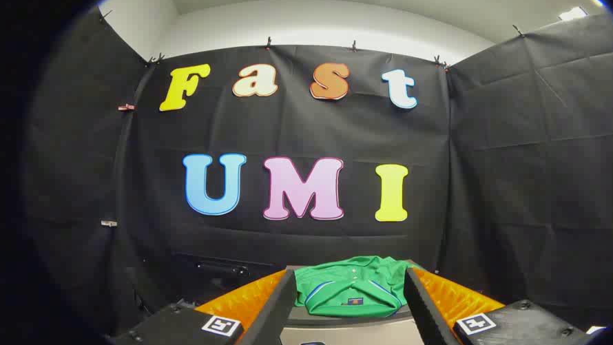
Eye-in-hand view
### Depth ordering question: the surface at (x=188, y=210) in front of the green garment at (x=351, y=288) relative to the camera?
nope

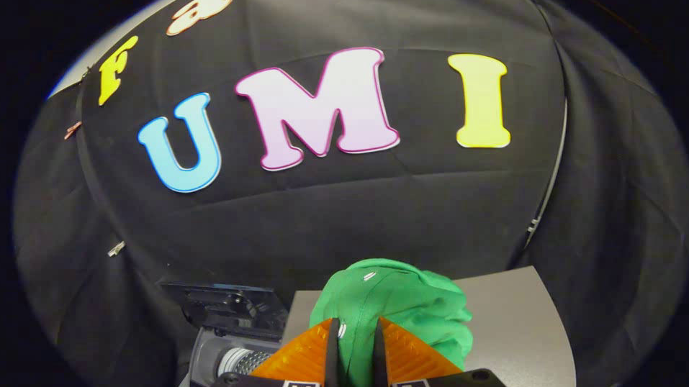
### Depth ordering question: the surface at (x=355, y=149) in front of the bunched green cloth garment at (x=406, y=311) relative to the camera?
nope

